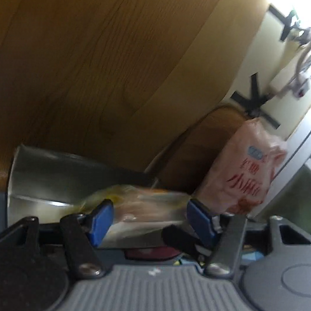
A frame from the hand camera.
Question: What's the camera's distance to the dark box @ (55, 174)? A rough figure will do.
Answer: 21 centimeters

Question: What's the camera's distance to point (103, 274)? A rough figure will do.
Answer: 6 centimeters

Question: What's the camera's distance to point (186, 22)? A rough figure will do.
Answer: 20 centimeters

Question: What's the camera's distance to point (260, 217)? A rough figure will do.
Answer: 60 centimeters

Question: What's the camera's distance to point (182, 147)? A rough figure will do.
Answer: 37 centimeters

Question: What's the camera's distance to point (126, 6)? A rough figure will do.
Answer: 17 centimeters

